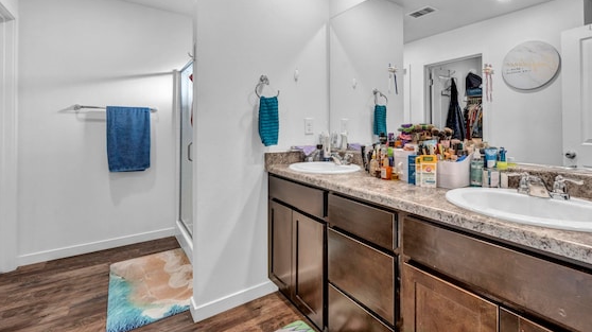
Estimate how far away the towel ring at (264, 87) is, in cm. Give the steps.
Edges: (254, 90), (279, 90)
Physical span ≈ 17.8 cm
Span in pixels = 279 − 254 = 25 px
Focal length ≈ 290 px
Distance = focal length × physical span ÷ span in pixels = 290 × 17.8 ÷ 25 = 206.5 cm
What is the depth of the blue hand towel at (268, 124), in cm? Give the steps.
Edges: (268, 97), (268, 146)
Physical span ≈ 33.7 cm
Span in pixels = 146 − 97 = 49 px
Distance = focal length × physical span ÷ span in pixels = 290 × 33.7 ÷ 49 = 199.4 cm
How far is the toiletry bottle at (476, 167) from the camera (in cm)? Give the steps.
Edges: (477, 148), (476, 186)
Physical span ≈ 16.9 cm
Span in pixels = √((477 − 476)² + (186 − 148)²) = 38 px
Distance = focal length × physical span ÷ span in pixels = 290 × 16.9 ÷ 38 = 129.0 cm
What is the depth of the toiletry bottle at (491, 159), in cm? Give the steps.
Edges: (491, 147), (491, 168)
Physical span ≈ 9.2 cm
Span in pixels = 168 − 147 = 21 px
Distance = focal length × physical span ÷ span in pixels = 290 × 9.2 ÷ 21 = 127.0 cm
